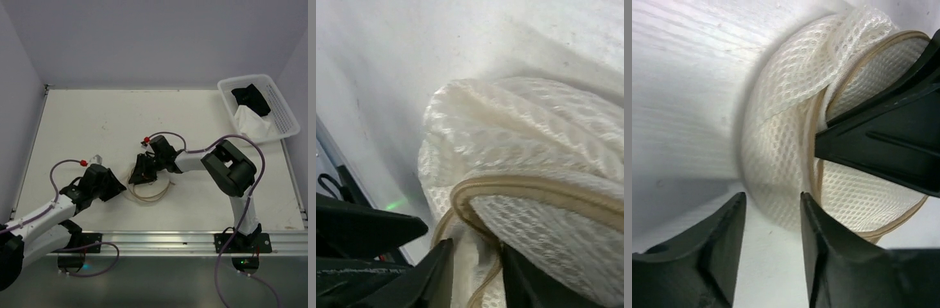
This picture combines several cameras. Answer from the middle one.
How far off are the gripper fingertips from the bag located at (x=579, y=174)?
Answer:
About 0.077 metres.
